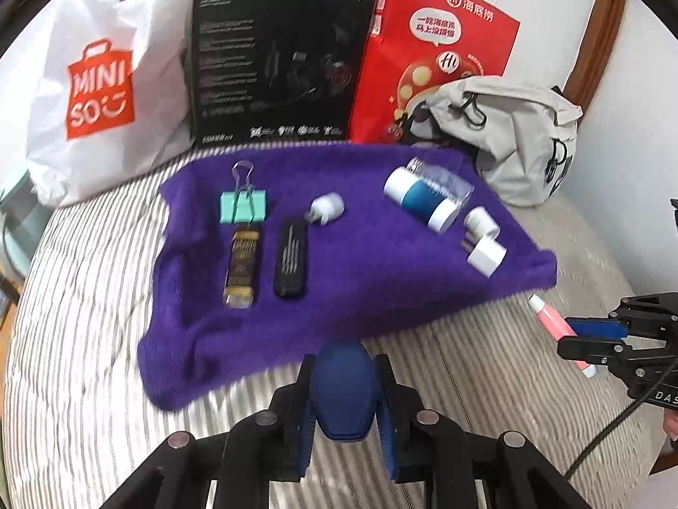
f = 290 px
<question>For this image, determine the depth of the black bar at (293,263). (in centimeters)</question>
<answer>Approx. 21.8 centimeters.</answer>
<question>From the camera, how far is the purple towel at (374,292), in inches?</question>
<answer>Approx. 9.0 inches.</answer>
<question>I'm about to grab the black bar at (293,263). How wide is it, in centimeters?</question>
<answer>Approx. 2.5 centimeters.</answer>
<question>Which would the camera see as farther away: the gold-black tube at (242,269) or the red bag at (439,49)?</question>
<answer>The red bag.</answer>
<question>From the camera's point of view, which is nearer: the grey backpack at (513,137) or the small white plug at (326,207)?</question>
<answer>The small white plug.</answer>
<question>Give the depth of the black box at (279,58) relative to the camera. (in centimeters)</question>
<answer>Approx. 25.1 centimeters.</answer>
